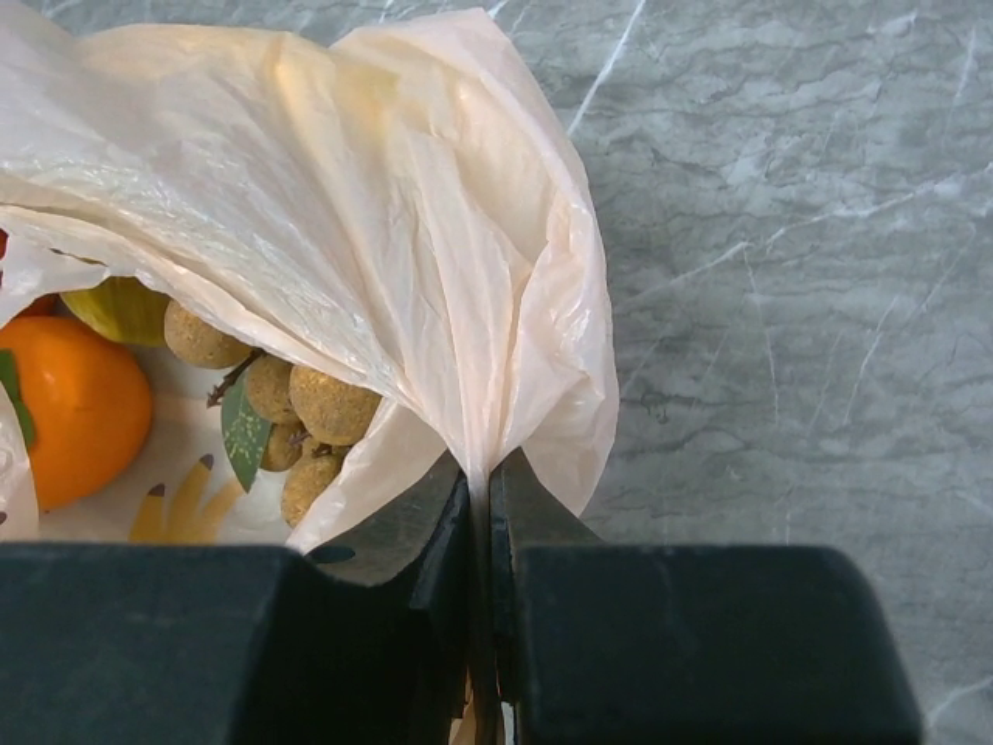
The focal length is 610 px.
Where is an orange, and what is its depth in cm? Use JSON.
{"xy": [84, 387], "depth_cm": 23.2}
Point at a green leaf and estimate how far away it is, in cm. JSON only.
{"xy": [8, 365], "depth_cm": 22.1}
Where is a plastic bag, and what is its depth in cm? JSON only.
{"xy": [366, 205], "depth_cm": 15.8}
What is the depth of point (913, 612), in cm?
20.8
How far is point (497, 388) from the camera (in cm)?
13.2
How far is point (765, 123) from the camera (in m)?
0.234
